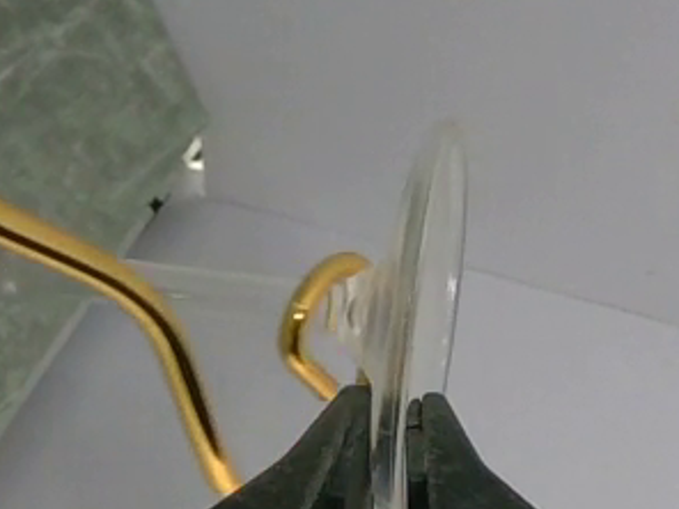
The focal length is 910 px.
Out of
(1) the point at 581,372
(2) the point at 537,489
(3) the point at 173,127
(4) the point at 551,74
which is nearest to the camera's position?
(4) the point at 551,74

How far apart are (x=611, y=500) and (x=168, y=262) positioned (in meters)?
0.303

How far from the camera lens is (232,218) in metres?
0.587

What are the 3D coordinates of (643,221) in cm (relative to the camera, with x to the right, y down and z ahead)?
(15.1, -1.7, 43.7)

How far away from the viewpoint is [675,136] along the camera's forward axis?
1.275ft

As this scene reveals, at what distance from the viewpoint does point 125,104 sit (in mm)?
501

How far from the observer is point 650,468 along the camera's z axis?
43.7 centimetres

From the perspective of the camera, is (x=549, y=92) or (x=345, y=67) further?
(x=345, y=67)

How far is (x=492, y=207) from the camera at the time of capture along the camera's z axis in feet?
1.586

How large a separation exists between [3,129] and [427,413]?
1.185 ft

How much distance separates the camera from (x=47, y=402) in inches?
20.89

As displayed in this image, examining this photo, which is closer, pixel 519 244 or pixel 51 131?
pixel 51 131

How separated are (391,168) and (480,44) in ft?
0.367

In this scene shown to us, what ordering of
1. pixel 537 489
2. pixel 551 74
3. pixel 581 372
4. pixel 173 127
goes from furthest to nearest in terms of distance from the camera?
pixel 173 127, pixel 581 372, pixel 537 489, pixel 551 74

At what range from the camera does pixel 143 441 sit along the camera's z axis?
0.508 meters

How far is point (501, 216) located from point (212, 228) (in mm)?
196

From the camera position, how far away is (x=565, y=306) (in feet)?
1.639

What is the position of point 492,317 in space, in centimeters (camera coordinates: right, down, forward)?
(8.7, 3.6, 50.6)

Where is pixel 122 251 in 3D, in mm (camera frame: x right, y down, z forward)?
(-127, -2, 549)

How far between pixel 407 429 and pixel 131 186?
1.393 ft

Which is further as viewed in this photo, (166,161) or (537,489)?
(166,161)

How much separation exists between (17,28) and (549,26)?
23.9 cm

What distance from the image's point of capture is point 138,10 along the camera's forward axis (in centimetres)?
49.2
